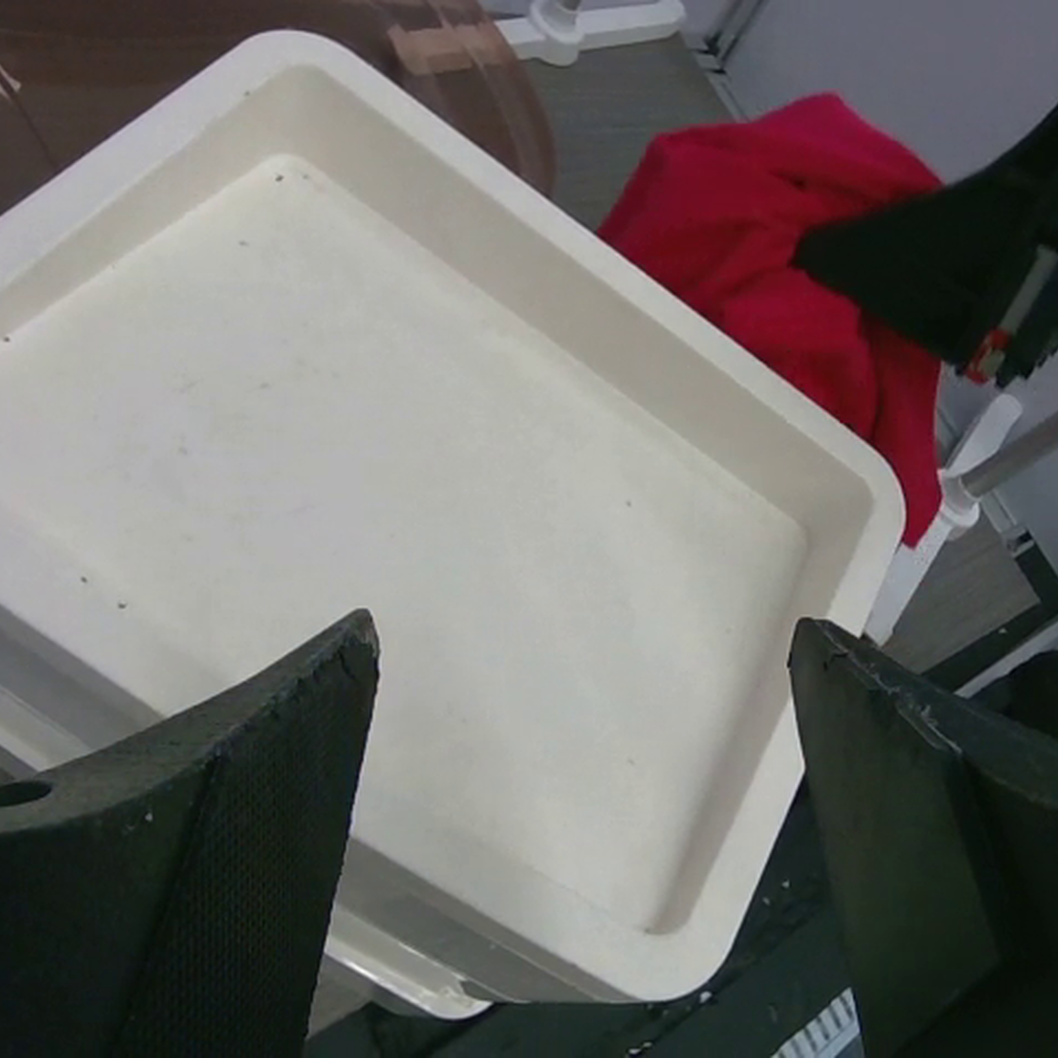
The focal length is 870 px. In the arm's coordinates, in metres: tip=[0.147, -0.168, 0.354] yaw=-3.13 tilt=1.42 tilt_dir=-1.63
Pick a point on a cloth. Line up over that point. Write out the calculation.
Cloth: pixel (721, 199)
Where the gripper would land: (431, 782)
Error right in the image ≈ 0.076 m
Error up in the image ≈ 0.215 m
Image right, in the arm's axes = (cos(yaw), sin(yaw)) = (cos(-3.13), sin(-3.13)) = (-1.000, -0.012)
Image up, in the arm's axes = (-sin(yaw), cos(yaw)) = (0.012, -1.000)
Move = error right × image right + error up × image up = 0.076 × (-1.000, -0.012) + 0.215 × (0.012, -1.000) = (-0.073, -0.216) m
Goal = tip + move = (0.147, -0.168) + (-0.073, -0.216) = (0.074, -0.384) m
Distance to move = √((-0.073)² + (-0.216)²) = 0.228 m
Lined up before the move (within 0.02 m)? 0.228 ≥ 0.02, so no
